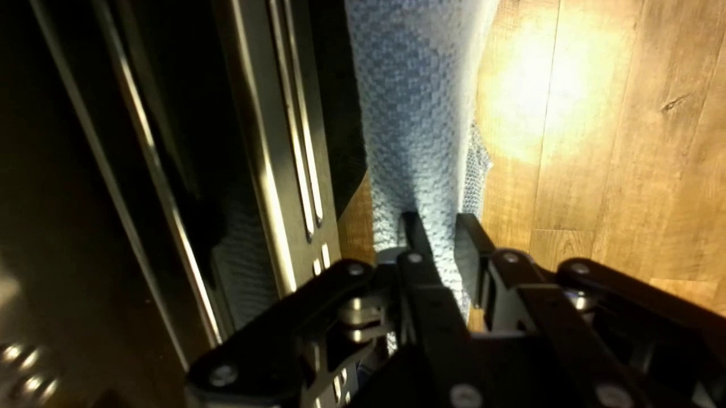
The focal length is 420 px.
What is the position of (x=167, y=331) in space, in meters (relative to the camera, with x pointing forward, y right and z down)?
(0.140, -0.066, 0.043)

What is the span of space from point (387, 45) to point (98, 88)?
0.308ft

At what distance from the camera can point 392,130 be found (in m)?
0.167

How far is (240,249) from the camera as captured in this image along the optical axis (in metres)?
0.144

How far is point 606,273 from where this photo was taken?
0.383ft

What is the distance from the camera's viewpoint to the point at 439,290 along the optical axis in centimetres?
10.4

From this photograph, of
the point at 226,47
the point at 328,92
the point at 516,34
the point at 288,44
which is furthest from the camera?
the point at 516,34

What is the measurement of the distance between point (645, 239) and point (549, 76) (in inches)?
18.48

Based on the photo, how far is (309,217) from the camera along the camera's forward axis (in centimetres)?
19.9

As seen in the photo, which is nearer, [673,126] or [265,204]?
[265,204]

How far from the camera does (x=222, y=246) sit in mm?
134

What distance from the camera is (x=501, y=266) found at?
4.87 inches

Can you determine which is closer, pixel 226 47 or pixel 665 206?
pixel 226 47

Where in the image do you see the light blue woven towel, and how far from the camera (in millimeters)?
[408, 113], 162 millimeters

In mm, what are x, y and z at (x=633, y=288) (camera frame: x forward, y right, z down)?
(110, 71, 22)

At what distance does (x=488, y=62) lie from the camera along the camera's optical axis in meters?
0.901

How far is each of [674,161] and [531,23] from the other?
441 mm

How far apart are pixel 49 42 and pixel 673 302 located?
161mm
